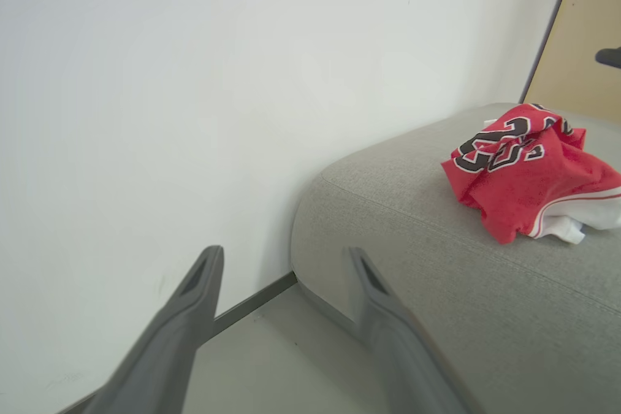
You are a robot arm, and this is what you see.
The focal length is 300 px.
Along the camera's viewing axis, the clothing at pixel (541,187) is 31.0 cm out.
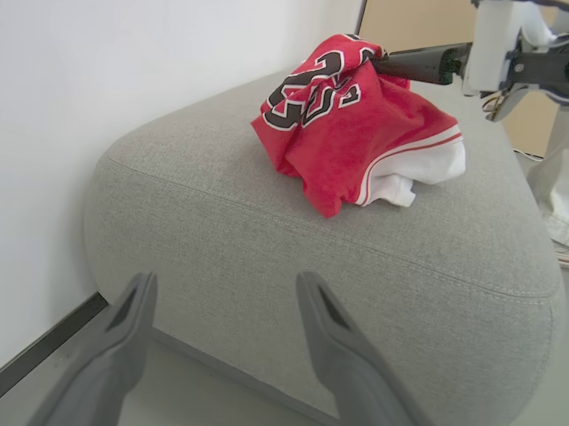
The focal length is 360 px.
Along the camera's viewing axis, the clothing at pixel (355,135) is 29.6 cm out.
